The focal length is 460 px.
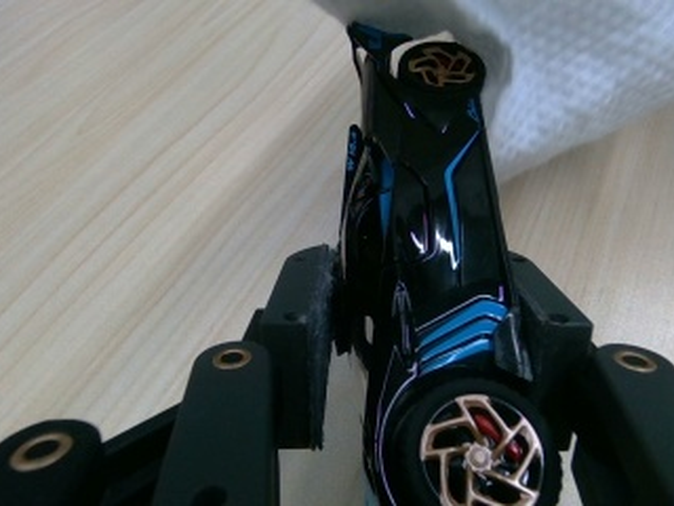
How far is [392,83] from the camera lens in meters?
0.097

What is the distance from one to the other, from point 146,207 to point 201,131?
0.047 metres

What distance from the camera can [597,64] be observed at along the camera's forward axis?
0.421 feet

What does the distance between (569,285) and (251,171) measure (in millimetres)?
130

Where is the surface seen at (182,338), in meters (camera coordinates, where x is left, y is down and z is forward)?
(0.051, 0.028, 0.156)

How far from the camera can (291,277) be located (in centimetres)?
9.0

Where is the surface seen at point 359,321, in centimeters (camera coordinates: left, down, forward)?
(-0.4, 1.4, 9.1)

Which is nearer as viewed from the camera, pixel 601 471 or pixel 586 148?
pixel 601 471

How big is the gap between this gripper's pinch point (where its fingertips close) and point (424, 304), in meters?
0.035

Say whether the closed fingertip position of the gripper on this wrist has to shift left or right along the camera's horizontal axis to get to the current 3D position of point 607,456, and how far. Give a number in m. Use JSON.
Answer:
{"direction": "right", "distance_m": 0.021}

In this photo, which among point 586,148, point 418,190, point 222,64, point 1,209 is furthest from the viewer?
point 222,64

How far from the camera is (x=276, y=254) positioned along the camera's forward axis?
0.169 metres

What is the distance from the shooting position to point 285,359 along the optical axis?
0.243 ft

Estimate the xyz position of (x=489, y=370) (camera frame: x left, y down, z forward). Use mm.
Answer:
(-25, 19, 72)

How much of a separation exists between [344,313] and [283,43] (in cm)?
20.0

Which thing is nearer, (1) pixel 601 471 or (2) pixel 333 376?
(1) pixel 601 471

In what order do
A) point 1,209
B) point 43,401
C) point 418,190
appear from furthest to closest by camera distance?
point 1,209 > point 43,401 > point 418,190

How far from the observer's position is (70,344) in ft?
0.529

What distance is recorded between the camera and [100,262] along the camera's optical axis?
18.0 cm

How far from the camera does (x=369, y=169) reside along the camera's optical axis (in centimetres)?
9.3

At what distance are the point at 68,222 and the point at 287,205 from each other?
93 millimetres

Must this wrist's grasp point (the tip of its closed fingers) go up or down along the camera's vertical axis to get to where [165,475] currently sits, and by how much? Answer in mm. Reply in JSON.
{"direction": "down", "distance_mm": 16}

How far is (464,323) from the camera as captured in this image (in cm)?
7.5

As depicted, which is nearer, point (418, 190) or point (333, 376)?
point (418, 190)

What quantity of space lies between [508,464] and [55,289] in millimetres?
172

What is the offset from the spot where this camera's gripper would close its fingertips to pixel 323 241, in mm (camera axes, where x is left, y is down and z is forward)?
(21, -12, 56)

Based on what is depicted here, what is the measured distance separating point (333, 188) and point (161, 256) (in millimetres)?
71
